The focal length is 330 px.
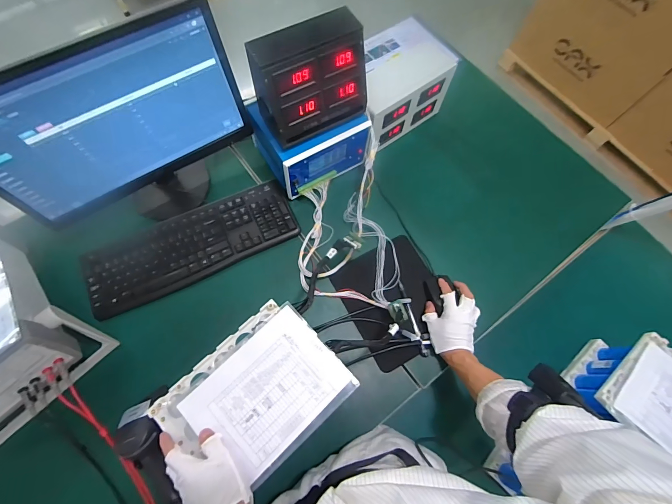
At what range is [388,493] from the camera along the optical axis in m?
0.362

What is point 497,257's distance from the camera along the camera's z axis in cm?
83.2

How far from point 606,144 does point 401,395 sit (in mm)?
1771

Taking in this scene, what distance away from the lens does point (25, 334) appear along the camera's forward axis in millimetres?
474

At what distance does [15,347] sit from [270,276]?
0.410 meters

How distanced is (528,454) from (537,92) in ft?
6.436

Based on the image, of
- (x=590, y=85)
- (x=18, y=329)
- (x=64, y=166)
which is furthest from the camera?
(x=590, y=85)

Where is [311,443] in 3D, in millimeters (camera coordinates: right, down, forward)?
(-44, 354, 618)

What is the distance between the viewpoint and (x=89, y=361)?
648mm

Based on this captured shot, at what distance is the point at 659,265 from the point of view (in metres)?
0.847

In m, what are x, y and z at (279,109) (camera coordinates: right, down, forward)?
(-0.097, -0.244, 0.574)

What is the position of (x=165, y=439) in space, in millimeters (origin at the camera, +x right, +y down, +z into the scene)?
(-239, 262, 467)

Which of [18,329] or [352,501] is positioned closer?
[352,501]

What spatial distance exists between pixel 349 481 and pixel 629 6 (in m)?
1.906

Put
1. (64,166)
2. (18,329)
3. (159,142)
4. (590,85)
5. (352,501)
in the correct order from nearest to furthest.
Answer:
(352,501) < (18,329) < (64,166) < (159,142) < (590,85)

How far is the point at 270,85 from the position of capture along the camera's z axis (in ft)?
1.754

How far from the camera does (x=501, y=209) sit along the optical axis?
83.8 centimetres

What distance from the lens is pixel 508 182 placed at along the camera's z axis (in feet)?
2.718

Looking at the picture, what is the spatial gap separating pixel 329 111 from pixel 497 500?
0.613 m

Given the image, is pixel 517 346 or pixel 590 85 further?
pixel 590 85

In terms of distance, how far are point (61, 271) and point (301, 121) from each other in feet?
1.820

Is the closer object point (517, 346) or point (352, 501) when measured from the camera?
point (352, 501)

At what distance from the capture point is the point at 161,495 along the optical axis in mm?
524
